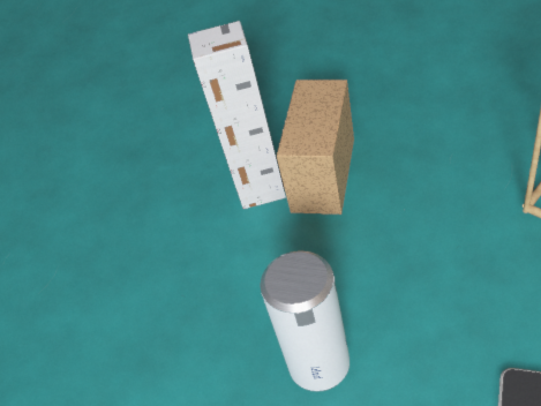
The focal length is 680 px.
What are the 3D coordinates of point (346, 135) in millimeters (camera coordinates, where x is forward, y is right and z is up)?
(698, 79, 69)

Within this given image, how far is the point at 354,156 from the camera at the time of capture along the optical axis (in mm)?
734

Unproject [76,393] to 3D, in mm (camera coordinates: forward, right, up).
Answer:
(605, -171, -169)

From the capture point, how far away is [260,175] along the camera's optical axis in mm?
682

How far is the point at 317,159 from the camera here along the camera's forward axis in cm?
63.0

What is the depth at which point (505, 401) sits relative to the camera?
0.52m

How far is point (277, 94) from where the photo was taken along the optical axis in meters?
0.82

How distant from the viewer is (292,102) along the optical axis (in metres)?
0.68

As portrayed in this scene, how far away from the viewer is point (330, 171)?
0.64m

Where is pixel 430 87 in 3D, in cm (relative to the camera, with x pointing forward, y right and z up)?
(78.5, 18.6, 13.4)

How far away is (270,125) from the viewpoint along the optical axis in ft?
2.60

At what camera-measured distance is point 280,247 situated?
2.201 ft
